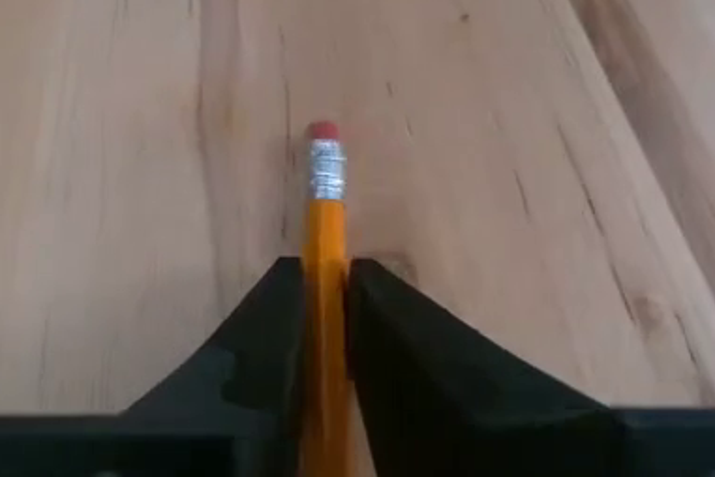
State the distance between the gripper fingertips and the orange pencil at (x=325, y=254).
18 millimetres
